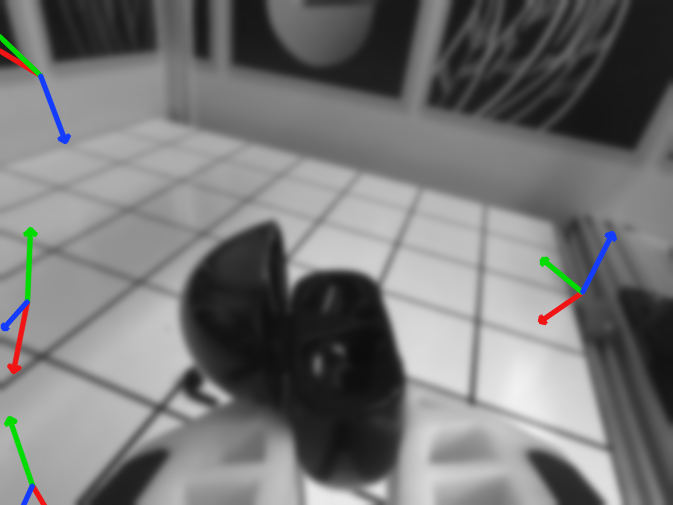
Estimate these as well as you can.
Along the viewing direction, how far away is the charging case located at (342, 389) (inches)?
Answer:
Roughly 2.8 in.
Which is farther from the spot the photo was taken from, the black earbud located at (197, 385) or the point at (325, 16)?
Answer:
The point at (325, 16).
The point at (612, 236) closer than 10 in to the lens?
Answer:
No.
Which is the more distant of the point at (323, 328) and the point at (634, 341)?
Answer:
The point at (634, 341).
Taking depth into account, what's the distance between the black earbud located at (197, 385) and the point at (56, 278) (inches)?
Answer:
Roughly 7.2 in.
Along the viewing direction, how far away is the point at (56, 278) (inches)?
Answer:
Roughly 14.3 in.
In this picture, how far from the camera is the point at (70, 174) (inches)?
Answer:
Roughly 20.9 in.
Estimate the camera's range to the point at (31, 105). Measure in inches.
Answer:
Roughly 21.2 in.
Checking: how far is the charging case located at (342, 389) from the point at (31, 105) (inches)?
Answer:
Roughly 25.7 in.
